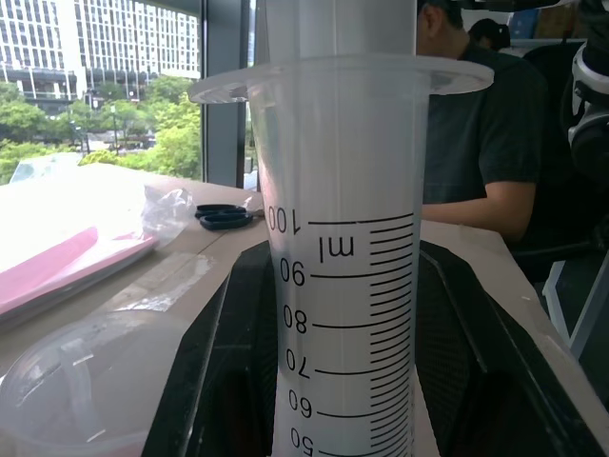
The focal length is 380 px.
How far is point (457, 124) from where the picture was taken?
0.78 m

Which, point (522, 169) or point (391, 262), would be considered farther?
point (522, 169)

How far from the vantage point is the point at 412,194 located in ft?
0.24

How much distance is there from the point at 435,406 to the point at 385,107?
59mm

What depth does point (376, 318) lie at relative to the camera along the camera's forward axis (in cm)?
7.4

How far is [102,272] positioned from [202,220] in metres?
0.15

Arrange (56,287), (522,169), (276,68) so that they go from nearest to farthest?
(276,68) < (56,287) < (522,169)

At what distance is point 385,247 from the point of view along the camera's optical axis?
7.1 cm

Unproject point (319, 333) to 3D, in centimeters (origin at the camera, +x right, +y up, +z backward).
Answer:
(0.3, -2.1, -7.7)

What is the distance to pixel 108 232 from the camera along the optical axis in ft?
1.52

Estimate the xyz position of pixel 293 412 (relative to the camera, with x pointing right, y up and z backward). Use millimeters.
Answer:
(-3, -41, -86)

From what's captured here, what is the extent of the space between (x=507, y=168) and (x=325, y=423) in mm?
776

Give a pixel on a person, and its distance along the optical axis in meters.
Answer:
(476, 143), 0.773 meters

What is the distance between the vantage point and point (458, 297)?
0.07m

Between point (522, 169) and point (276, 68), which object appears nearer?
point (276, 68)

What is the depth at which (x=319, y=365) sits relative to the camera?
79mm

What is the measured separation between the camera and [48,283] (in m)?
0.34

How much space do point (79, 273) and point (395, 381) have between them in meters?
0.36
